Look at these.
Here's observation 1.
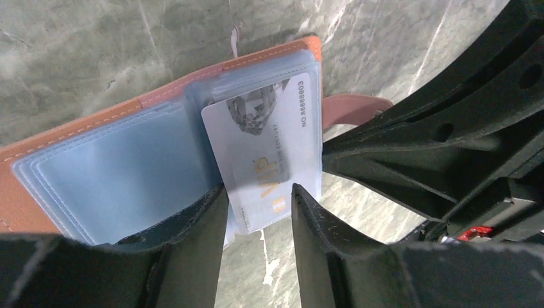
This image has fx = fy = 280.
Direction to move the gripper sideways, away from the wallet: right.
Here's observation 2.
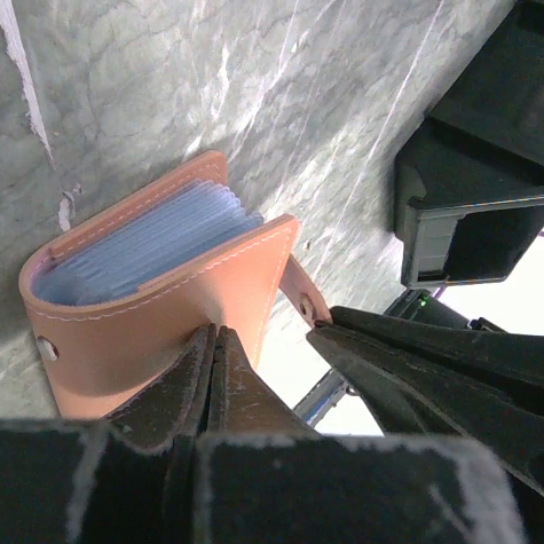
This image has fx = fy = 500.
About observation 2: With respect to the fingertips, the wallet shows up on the left side of the frame.
